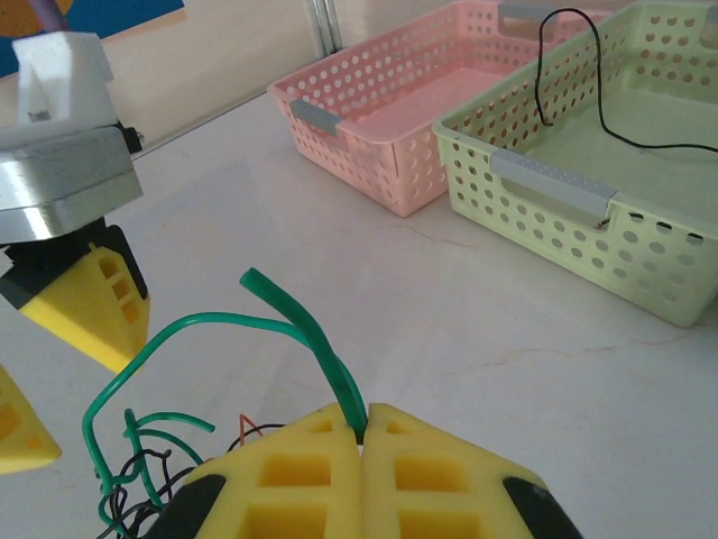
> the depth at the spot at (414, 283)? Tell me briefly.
33.3 centimetres, roughly.
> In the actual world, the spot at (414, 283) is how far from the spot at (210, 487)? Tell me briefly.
Estimated: 28.0 centimetres.
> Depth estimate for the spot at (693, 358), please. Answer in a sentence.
The depth is 24.7 centimetres.
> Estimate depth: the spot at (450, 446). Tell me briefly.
7.3 centimetres.
